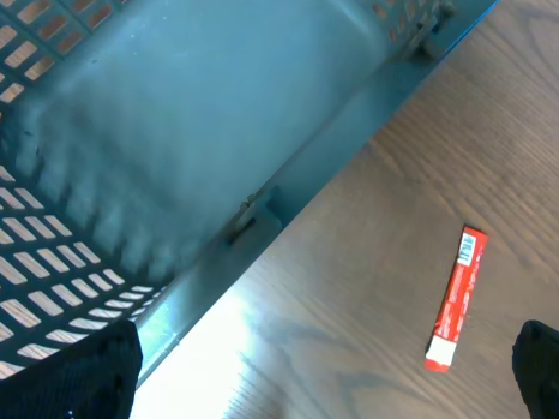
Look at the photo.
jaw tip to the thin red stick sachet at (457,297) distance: 370 millimetres
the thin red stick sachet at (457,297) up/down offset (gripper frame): 209 millimetres down
